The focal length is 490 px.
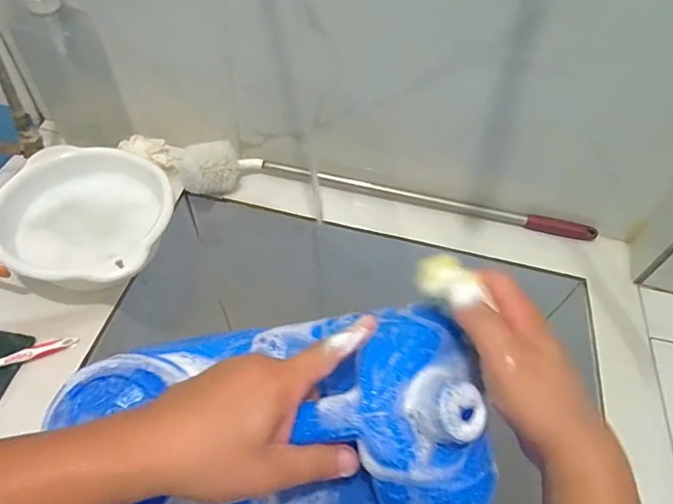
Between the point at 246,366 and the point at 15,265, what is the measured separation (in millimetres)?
370

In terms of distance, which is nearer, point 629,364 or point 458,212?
point 629,364

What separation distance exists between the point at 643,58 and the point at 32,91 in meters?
0.843

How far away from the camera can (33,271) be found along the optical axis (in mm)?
542

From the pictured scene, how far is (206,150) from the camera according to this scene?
0.664 m

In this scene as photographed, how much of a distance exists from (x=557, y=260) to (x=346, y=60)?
0.406m

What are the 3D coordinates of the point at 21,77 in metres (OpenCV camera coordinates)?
(-0.464, -0.257, 0.715)

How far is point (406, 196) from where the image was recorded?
2.333 ft

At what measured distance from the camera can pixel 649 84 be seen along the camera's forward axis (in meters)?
0.575

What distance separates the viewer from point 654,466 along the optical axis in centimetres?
51.0

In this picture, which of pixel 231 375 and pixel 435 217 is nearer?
pixel 231 375

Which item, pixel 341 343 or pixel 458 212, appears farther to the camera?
pixel 458 212

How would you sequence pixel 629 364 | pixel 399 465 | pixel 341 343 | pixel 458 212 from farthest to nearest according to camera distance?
1. pixel 458 212
2. pixel 629 364
3. pixel 341 343
4. pixel 399 465

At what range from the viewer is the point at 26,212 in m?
0.602

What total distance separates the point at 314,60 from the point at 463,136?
0.214m

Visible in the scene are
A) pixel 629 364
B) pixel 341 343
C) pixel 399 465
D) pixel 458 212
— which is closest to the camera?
pixel 399 465

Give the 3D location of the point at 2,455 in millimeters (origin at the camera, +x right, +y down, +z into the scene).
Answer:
(-182, 111, 265)

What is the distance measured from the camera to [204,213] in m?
0.763

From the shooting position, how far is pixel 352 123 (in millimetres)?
657

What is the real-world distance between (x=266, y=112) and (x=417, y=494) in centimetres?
53.9

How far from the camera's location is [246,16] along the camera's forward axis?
58.3 centimetres

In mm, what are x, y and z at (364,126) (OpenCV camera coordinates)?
(38, -169, 651)

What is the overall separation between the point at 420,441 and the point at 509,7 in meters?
0.447
